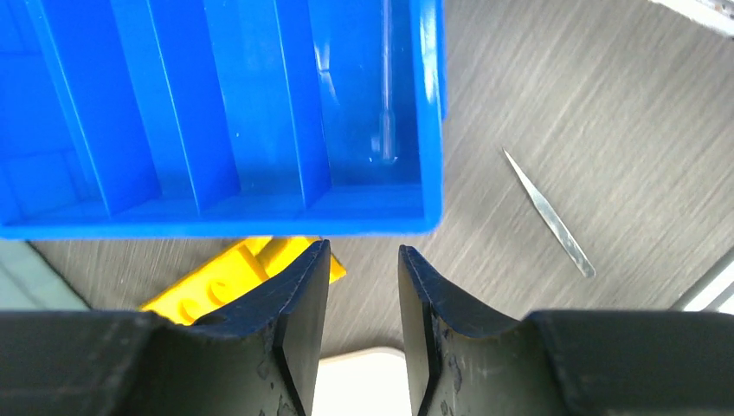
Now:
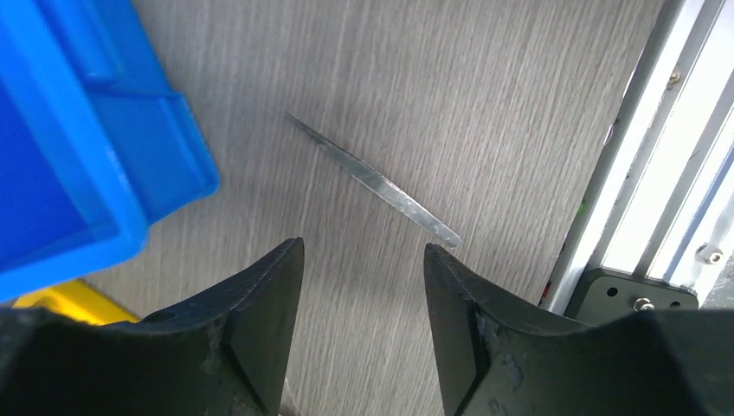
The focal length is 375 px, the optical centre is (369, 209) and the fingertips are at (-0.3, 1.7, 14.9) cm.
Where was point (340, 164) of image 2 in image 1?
[527, 195]
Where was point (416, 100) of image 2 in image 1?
[602, 166]
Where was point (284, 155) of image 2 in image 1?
[488, 178]
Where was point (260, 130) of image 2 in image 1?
[478, 156]
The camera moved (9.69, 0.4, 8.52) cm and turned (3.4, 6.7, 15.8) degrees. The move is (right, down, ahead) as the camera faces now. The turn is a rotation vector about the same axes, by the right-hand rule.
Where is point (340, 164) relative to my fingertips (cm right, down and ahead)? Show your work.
In image 1: (527, 195)
Lens distortion: small
Without the rotation = (527, 195) rotated by (-3.4, -6.7, -15.8) degrees = (471, 182)
Parallax in x = 471 - 340 = 131 px
Pixels from centre = 471 - 369 = 102 px
Depth = (focal length * move right - pixels from centre * move ahead) / parallax = (375 * 9.69 - 102 * 8.52) / 131 = (3633.75 - 869.04) / 131 = 2764.71 / 131 = 21.1 cm
Right of the camera = (x - centre x) * depth / focal length = (340 - 369) * 21.1 / 375 = -1.6 cm
Down from the camera = (y - centre y) * depth / focal length = (164 - 209) * 21.1 / 375 = -2.5 cm
From the fingertips = (right, down, depth) - fingertips = (-1.6, -2.5, 21.1) - (-0.3, 1.7, 14.9) = (-1.3, -4.2, 6.2) cm
Would the fingertips close on that exact spot? no
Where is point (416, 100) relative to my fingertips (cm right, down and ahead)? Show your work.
In image 1: (602, 166)
Lens distortion: small
Without the rotation = (602, 166) rotated by (-3.4, -6.7, -15.8) degrees = (528, 138)
Parallax in x = 528 - 416 = 112 px
Pixels from centre = 528 - 369 = 159 px
Depth = (focal length * move right - pixels from centre * move ahead) / parallax = (375 * 9.69 - 159 * 8.52) / 112 = (3633.75 - 1354.68) / 112 = 2279.07 / 112 = 20.3 cm
Right of the camera = (x - centre x) * depth / focal length = (416 - 369) * 20.3 / 375 = 2.5 cm
Down from the camera = (y - centre y) * depth / focal length = (100 - 209) * 20.3 / 375 = -5.9 cm
From the fingertips = (right, down, depth) - fingertips = (2.5, -5.9, 20.3) - (-0.3, 1.7, 14.9) = (2.8, -7.6, 5.4) cm
Would the fingertips close on that exact spot? no
